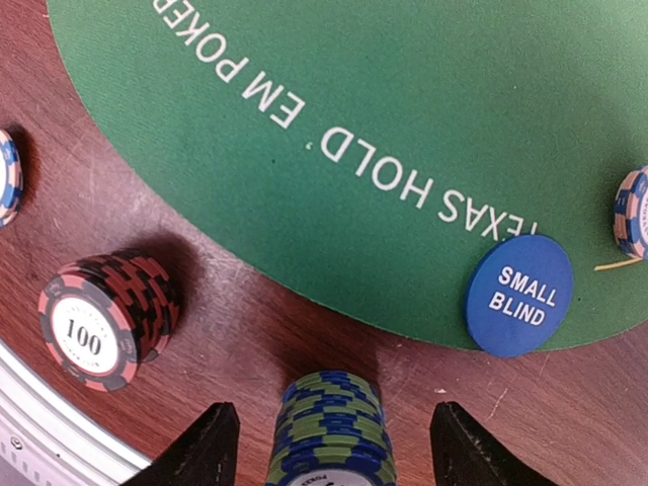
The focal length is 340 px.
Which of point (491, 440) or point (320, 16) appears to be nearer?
point (491, 440)

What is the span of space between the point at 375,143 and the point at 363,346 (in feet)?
0.234

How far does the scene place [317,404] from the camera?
0.101 m

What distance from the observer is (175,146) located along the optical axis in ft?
0.337

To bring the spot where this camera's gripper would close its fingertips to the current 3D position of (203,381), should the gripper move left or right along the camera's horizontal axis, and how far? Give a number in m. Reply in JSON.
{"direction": "left", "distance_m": 0.052}

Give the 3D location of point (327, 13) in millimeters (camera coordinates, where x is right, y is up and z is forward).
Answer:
(0, 73, 94)

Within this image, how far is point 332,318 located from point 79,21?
0.153 meters

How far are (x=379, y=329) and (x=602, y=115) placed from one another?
0.125 meters

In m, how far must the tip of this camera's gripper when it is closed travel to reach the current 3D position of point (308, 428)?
0.008

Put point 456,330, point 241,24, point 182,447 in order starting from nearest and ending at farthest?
point 182,447 < point 241,24 < point 456,330

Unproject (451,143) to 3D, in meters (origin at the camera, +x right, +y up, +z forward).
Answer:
(0.040, 0.032, 0.104)

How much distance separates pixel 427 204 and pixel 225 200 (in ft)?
0.214

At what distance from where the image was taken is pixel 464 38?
9.6cm

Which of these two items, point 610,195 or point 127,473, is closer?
point 610,195

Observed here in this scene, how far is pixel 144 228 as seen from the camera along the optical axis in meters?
0.111

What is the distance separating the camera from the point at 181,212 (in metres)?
0.107

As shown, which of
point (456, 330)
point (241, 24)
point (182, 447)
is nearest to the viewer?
point (182, 447)

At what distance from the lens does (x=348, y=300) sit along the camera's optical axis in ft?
0.375

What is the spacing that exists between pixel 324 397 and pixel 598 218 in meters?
0.127

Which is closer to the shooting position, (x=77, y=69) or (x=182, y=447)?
(x=182, y=447)

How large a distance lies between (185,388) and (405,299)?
9.5 cm

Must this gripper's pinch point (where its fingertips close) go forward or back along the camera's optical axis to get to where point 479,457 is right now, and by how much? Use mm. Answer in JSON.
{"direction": "back", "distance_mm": 28}

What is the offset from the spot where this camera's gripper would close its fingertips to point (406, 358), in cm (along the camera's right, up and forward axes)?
(2.8, 1.0, 3.1)

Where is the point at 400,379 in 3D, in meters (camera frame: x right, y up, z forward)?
(0.028, -0.054, 0.125)

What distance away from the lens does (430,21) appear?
95 millimetres

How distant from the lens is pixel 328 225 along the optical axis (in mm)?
109

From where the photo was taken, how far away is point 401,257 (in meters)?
0.111
